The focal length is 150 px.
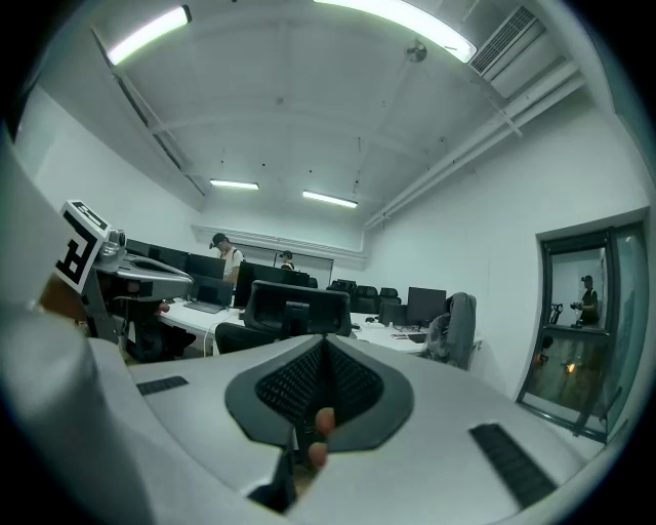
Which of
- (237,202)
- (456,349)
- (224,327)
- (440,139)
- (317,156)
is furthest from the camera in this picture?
(237,202)

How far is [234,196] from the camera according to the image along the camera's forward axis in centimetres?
404.1

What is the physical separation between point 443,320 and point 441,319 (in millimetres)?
18

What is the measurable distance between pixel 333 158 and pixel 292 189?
1564 millimetres

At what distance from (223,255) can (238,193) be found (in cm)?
321.5

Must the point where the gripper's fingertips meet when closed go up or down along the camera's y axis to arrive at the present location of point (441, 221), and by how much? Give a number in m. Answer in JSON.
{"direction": "up", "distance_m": 0.690}

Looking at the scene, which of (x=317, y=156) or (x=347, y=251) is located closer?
(x=317, y=156)

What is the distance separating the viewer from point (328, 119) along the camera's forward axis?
1.81 m

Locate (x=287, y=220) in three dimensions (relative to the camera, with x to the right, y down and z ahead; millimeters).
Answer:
(-1216, -1168, 4274)

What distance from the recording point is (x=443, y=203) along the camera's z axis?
2.10 meters

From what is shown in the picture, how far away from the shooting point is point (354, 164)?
8.969ft

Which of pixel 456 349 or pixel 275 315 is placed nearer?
pixel 275 315

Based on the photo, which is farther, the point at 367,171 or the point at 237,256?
the point at 367,171

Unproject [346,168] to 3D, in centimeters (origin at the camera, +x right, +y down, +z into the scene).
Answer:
(35.0, -190.9, 288.5)

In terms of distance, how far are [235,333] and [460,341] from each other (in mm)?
1316

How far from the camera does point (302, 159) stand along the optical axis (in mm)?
2771

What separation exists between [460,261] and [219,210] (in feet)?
19.02

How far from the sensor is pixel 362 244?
444.9cm

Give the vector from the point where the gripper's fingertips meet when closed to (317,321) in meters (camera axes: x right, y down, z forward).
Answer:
(-0.032, 0.133, 0.355)

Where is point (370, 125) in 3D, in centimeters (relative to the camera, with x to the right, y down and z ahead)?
(60.0, -201.1, 181.1)

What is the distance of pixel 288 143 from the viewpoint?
2.37 meters

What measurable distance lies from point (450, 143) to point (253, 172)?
405.7 cm

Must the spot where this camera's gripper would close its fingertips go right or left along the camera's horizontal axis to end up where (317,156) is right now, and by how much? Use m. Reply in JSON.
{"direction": "left", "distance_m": 0.238}

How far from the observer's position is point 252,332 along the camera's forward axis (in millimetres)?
405

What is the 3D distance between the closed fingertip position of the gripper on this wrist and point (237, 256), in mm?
2187

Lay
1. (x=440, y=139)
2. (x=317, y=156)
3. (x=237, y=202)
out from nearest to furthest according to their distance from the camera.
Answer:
(x=440, y=139)
(x=317, y=156)
(x=237, y=202)

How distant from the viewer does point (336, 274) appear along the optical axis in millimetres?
4730
